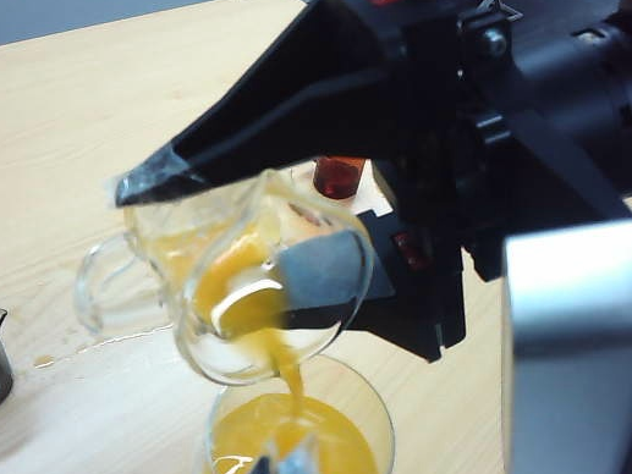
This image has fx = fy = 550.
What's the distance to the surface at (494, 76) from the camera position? 147 mm
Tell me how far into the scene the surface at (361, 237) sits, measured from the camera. 162 mm
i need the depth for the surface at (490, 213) 152 mm
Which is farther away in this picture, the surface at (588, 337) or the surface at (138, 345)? the surface at (138, 345)
